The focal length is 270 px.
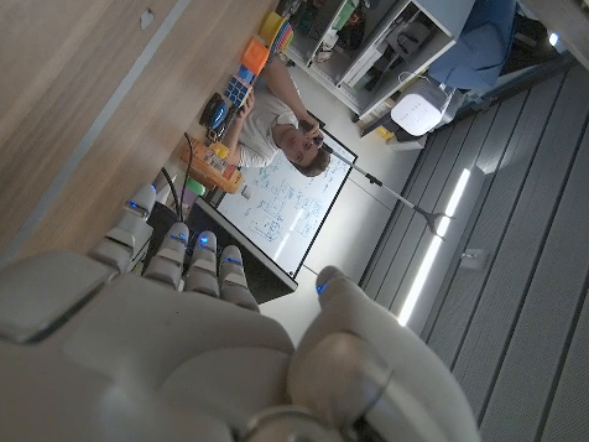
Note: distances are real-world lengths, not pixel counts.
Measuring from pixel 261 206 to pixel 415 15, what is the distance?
1271 mm

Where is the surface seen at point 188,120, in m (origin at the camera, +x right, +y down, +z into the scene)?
(-0.191, -0.166, 0.474)

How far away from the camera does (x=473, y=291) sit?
1592mm

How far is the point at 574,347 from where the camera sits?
115.3 cm

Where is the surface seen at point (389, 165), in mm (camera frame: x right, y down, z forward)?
(820, -455, 2589)

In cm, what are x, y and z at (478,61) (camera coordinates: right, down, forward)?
(88.4, -72.1, 149.7)

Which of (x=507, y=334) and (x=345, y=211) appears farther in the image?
(x=345, y=211)

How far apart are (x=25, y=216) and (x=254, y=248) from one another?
0.56 meters

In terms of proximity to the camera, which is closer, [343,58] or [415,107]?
[415,107]

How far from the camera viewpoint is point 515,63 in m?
1.65

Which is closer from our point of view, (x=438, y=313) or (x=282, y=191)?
(x=438, y=313)

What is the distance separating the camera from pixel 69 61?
0.16 meters

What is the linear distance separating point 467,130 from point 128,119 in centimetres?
258.3

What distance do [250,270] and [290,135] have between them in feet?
2.24

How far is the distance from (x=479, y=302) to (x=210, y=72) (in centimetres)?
164.8

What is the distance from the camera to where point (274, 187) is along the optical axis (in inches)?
76.55

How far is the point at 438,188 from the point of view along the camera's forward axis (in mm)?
2248

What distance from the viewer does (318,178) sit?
2.07 metres

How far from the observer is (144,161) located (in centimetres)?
38.3

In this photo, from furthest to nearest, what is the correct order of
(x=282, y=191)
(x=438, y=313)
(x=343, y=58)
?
(x=343, y=58) > (x=282, y=191) > (x=438, y=313)

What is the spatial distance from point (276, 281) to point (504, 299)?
1.26 metres

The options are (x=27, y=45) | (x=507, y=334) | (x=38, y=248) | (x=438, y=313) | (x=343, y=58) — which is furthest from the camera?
(x=343, y=58)

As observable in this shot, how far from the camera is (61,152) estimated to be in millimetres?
201
